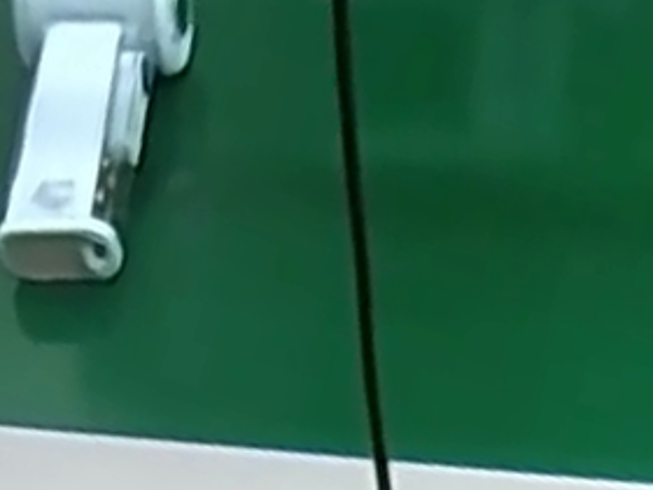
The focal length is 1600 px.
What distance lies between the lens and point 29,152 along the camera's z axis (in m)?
0.596

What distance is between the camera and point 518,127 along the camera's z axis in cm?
84.3

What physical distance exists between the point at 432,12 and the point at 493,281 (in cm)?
19.3

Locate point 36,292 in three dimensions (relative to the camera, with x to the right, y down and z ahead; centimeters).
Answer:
(-10.2, 1.7, 58.6)

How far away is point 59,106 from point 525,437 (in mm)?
457

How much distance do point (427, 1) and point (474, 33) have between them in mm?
28

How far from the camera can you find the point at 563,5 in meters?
0.804

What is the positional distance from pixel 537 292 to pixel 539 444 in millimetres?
106

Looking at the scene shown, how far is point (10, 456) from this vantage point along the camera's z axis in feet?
1.739

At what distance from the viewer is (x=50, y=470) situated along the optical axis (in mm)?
525

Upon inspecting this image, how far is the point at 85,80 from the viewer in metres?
0.611

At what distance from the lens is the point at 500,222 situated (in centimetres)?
89.4

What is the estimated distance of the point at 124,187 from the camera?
0.591m

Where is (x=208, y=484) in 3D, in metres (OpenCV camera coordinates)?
(-0.037, 0.075, 0.512)

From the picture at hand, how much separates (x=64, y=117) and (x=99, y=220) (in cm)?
5.9

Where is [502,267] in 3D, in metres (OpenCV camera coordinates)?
(0.101, 0.013, 0.911)

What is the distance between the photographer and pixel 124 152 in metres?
0.595
